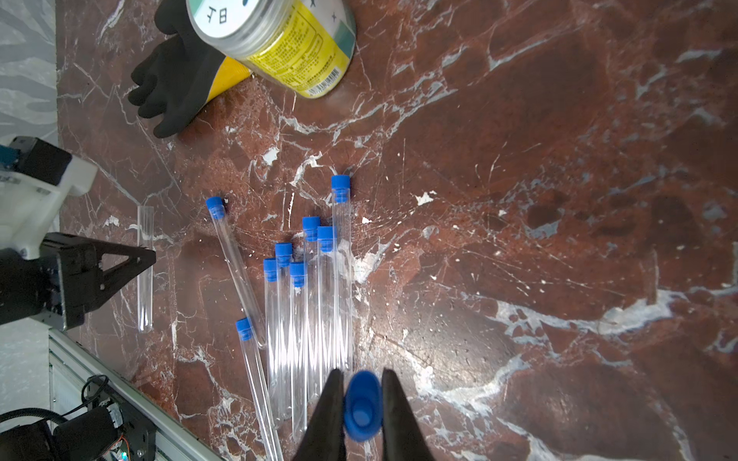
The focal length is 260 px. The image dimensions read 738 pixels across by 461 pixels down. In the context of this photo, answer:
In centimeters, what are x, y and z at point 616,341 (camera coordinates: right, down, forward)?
(14.7, 5.9, 14.8)

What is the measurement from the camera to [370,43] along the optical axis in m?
0.20

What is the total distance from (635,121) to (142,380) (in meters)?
0.60

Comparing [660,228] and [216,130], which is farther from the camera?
[216,130]

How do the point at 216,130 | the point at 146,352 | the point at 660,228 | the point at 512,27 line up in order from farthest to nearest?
1. the point at 146,352
2. the point at 216,130
3. the point at 512,27
4. the point at 660,228

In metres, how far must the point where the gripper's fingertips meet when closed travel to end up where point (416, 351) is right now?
0.12

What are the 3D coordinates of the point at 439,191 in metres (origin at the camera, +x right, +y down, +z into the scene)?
(0.058, -0.027, 0.187)

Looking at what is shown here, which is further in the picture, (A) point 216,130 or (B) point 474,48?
(A) point 216,130

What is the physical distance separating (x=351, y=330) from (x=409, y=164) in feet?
0.45

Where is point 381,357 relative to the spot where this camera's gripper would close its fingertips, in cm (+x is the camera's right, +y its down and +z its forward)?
(1.7, 4.6, 11.9)

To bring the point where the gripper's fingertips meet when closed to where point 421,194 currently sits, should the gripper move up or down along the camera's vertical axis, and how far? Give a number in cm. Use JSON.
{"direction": "up", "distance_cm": 7.7}

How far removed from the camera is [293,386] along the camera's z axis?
25.4 cm

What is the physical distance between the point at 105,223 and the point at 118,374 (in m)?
0.23

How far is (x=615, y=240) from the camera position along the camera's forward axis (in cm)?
14.6

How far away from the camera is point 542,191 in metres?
0.16

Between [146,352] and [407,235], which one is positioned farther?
[146,352]

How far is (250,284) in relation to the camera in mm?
276

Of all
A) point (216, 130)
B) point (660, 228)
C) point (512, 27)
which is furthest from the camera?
point (216, 130)

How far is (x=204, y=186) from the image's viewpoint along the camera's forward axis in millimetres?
303

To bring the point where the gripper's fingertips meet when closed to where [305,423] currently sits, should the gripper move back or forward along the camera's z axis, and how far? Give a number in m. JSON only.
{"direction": "back", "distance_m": 0.026}

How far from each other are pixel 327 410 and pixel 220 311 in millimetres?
277

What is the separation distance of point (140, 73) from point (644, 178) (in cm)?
47.0

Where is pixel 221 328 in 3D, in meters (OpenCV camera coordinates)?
(-0.161, 0.105, 0.302)

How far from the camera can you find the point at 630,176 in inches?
5.61

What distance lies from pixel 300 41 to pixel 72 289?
268mm

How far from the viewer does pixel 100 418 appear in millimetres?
390

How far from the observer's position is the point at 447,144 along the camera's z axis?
0.602 ft
